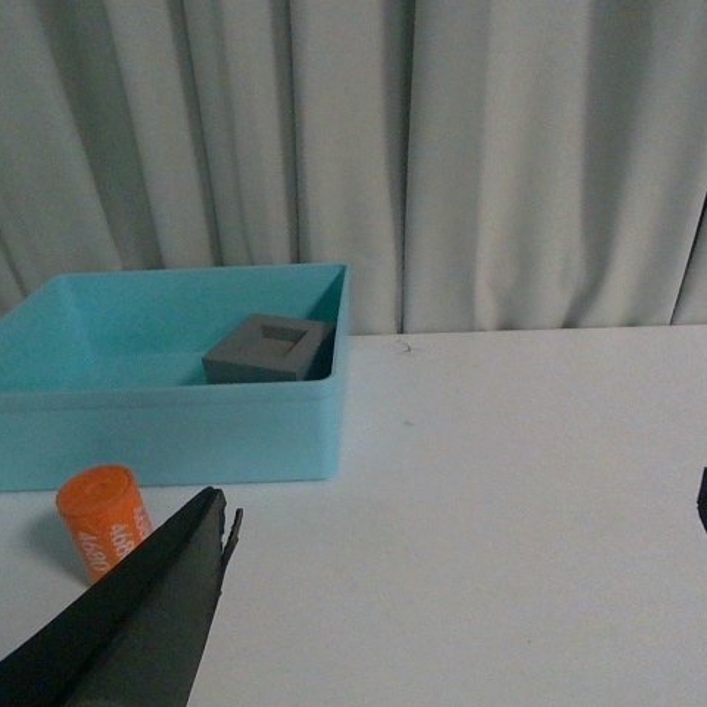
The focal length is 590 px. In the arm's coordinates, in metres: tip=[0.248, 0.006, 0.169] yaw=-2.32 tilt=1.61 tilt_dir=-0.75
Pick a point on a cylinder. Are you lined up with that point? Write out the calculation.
Cylinder: at (105, 520)
Going straight down, the gripper lands: below the image
Gap right in the image ~ -0.186 m
Gap up in the image ~ 0.190 m
Image right, in the arm's axes = (cos(yaw), sin(yaw)) = (cos(-2.32), sin(-2.32)) = (-0.681, -0.732)
Image up, in the arm's axes = (-sin(yaw), cos(yaw)) = (0.732, -0.681)
Move = gap right * image right + gap up * image up = -0.186 * (-0.681, -0.732) + 0.190 * (0.732, -0.681) = (0.266, 0.007) m
Goal = tip + move = (0.248, 0.006) + (0.266, 0.007) = (0.514, 0.013) m
Length of the move = sqrt(0.266**2 + 0.007**2) = 0.266 m
Lined up (within 0.02 m)? 0.266 >= 0.02, so no
